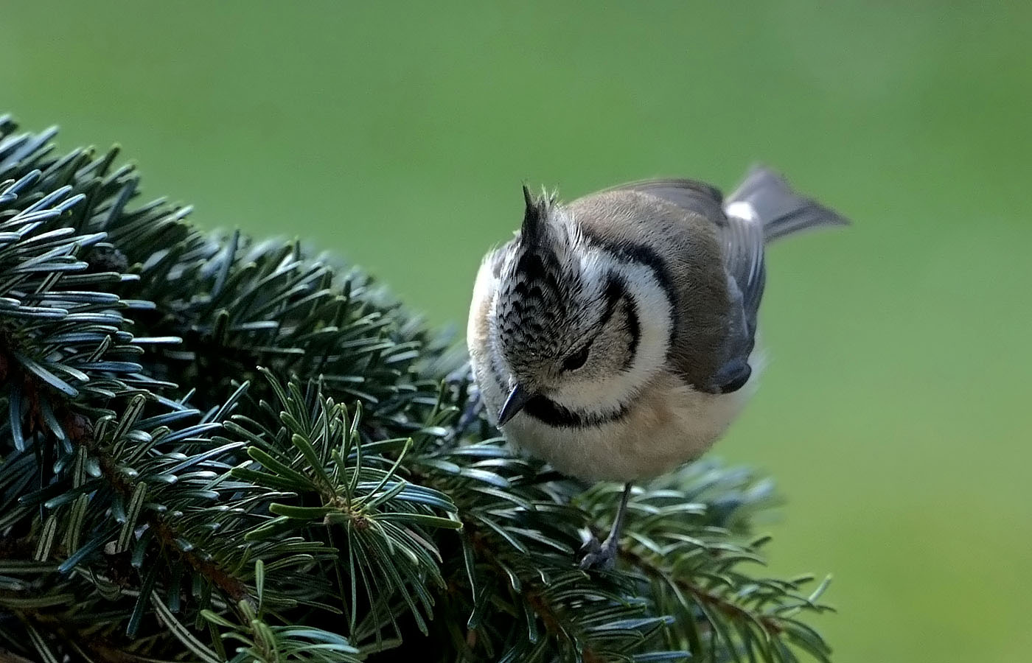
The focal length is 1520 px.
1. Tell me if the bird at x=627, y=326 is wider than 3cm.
Yep.
